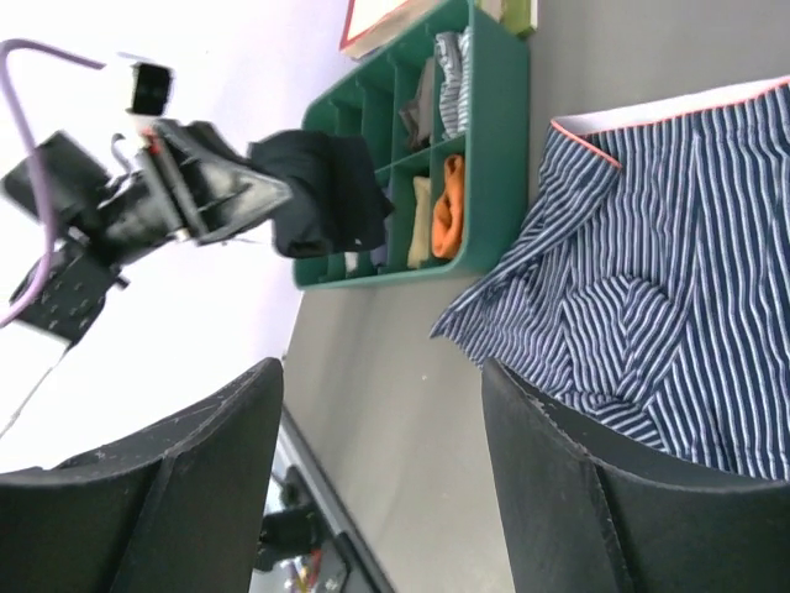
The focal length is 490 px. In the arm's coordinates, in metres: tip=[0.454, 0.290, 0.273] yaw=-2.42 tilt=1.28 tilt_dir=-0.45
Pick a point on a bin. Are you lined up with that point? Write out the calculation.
Bin: pixel (509, 136)
Spot straight below the gripper: (700, 384)
Offset right in the picture ≈ -0.110 m
Offset up in the picture ≈ 0.209 m
Picture right, in the arm's axes = (cos(yaw), sin(yaw)) = (cos(-2.42), sin(-2.42)) = (-0.751, -0.661)
Picture up, in the arm's axes = (-sin(yaw), cos(yaw)) = (0.661, -0.751)
Move = offset right · picture right + offset up · picture up = -0.110 · (-0.751, -0.661) + 0.209 · (0.661, -0.751) = (0.221, -0.084) m
New position = tip + move = (0.454, 0.290) + (0.221, -0.084) = (0.675, 0.206) m
Length of the move = √(0.221² + (-0.084)²) = 0.236 m
Lined up (within 0.02 m)? 0.236 ≥ 0.02, so no
